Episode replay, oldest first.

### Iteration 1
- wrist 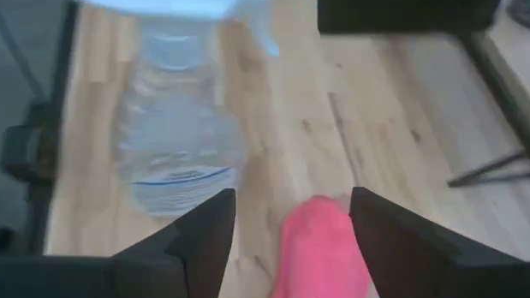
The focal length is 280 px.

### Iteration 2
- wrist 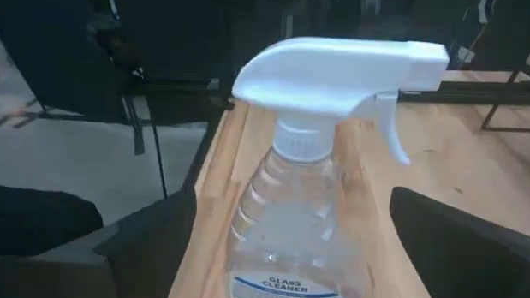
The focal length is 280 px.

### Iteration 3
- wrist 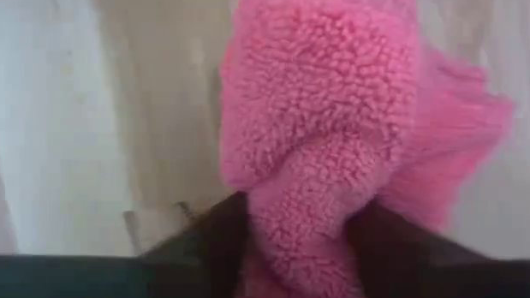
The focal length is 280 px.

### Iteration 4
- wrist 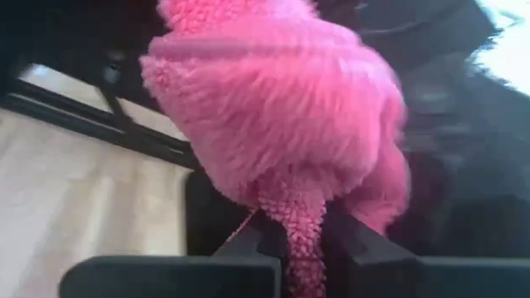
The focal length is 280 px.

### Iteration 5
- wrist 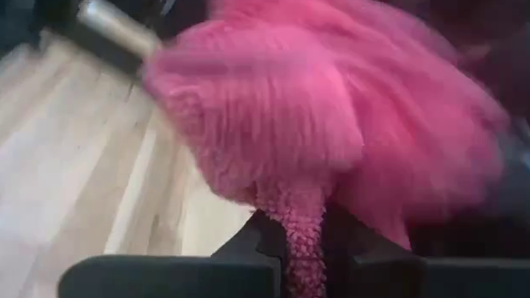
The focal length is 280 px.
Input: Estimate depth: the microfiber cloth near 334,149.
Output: 7.8 cm
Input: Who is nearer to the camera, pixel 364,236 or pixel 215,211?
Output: pixel 364,236
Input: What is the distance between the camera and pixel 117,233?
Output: 30.6 cm
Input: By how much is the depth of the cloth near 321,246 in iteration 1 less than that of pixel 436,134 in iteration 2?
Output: 25.3 cm
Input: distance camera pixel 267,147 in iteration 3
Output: 7.7 cm
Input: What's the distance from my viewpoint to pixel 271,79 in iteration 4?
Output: 7.6 cm
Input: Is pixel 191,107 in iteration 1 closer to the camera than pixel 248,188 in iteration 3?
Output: no
